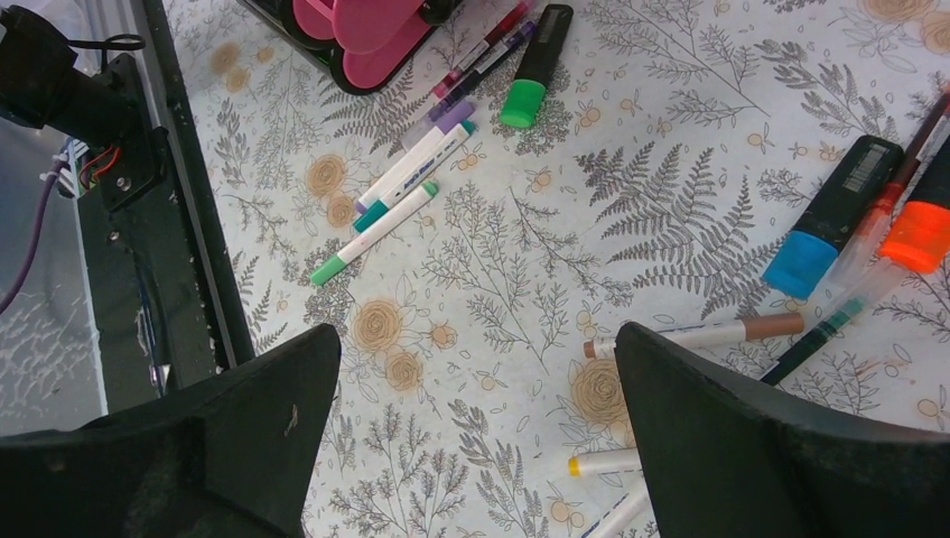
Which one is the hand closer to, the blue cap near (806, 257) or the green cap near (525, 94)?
Between the blue cap near (806, 257) and the green cap near (525, 94), my fingertips are closest to the blue cap.
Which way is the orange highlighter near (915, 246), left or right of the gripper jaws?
Aligning the TCP with the orange highlighter near (915, 246) requires a shift to the right.
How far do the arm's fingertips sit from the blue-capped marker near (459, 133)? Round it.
Right now, the blue-capped marker near (459, 133) is 0.26 m from the gripper tips.
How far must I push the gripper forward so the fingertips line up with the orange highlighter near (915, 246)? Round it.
Projected onto the approach axis, the distance from the fingertips to the orange highlighter near (915, 246) comes to 0.09 m.
